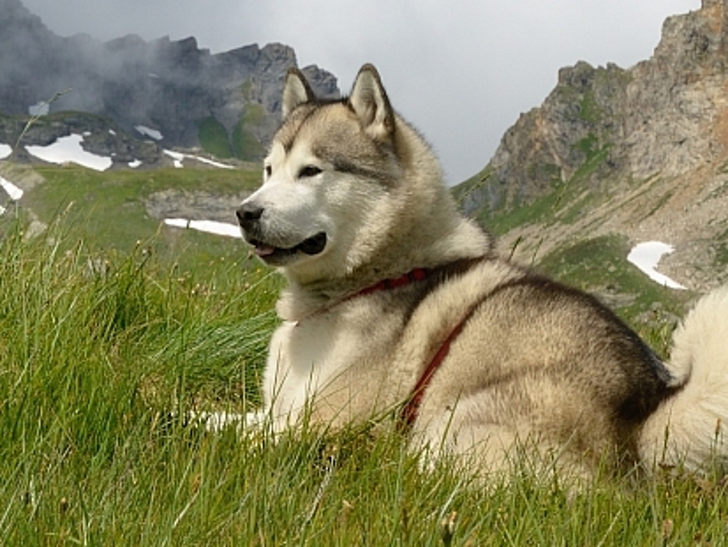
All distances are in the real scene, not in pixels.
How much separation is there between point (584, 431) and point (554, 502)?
0.94 metres

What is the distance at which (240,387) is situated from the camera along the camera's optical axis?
22.7ft

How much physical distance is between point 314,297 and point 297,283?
185mm

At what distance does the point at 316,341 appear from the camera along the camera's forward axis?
6.37 m

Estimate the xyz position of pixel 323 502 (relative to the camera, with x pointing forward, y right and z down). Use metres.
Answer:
(3.96, -0.16, 0.87)

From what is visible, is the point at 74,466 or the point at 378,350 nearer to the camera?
the point at 74,466

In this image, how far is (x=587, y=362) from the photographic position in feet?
17.4

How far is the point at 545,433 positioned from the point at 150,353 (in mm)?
2315

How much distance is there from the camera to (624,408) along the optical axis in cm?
510

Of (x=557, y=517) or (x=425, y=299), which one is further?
(x=425, y=299)

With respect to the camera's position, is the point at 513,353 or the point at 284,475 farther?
the point at 513,353

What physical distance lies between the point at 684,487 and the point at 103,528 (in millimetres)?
2679

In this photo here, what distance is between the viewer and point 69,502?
3.26 m

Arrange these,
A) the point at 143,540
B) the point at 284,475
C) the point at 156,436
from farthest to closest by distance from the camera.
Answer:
the point at 156,436 > the point at 284,475 > the point at 143,540

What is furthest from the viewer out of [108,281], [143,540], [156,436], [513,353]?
[108,281]

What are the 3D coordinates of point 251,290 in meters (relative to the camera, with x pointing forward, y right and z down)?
(7.83, -0.86, 0.13)

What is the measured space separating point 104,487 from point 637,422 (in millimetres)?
2595

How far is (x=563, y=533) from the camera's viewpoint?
12.0 feet

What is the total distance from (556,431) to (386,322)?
1.56 metres

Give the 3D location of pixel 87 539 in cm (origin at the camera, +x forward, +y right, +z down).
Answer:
(297, -81, 77)

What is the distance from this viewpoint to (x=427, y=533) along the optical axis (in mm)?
3245

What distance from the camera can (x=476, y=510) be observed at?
3911 mm

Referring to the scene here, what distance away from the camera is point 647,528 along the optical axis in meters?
4.07
